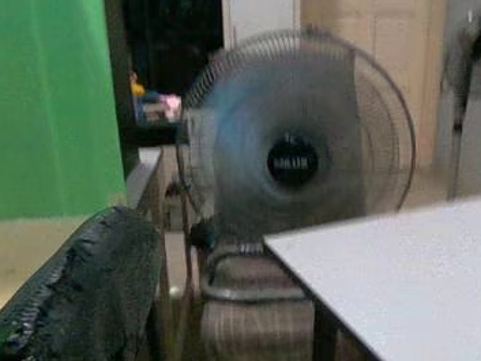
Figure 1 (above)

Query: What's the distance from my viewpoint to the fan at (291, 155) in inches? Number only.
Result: 38.0
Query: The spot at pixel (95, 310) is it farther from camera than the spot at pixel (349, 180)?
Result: No
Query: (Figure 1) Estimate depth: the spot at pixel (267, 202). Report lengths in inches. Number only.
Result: 39.5
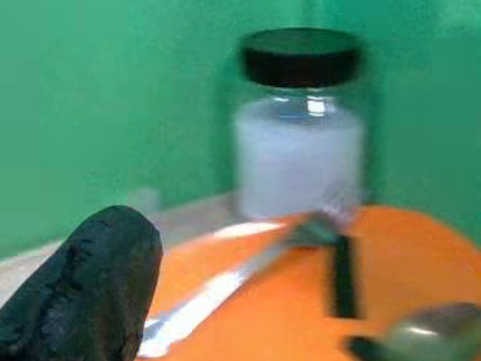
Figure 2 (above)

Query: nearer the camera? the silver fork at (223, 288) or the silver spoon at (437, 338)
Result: silver spoon
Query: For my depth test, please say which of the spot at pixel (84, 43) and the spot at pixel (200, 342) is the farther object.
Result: spot at pixel (84, 43)
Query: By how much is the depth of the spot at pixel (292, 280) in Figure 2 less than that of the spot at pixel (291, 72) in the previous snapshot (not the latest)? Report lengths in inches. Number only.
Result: 25.4
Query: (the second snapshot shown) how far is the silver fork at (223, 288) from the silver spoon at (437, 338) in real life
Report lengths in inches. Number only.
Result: 4.7
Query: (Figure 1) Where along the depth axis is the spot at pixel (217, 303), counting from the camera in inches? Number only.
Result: 40.0
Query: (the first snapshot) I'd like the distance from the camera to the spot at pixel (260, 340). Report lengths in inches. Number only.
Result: 37.4
